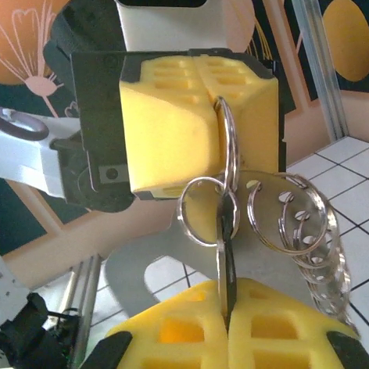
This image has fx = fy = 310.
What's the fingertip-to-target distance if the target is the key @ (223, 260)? Close to 0.9 in.
